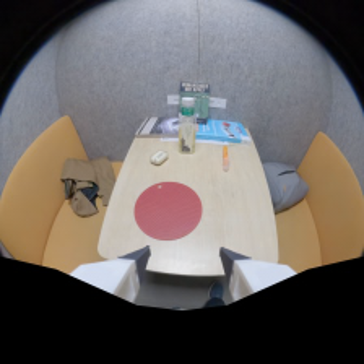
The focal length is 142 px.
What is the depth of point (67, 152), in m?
0.69
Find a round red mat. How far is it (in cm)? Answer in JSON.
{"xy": [168, 210], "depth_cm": 35.3}
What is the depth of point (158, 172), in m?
0.45
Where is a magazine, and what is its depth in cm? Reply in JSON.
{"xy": [159, 124], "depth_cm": 64.7}
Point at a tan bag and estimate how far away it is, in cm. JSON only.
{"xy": [81, 189], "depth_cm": 66.1}
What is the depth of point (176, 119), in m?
0.68
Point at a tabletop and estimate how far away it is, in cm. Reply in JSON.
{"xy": [236, 207], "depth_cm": 36.0}
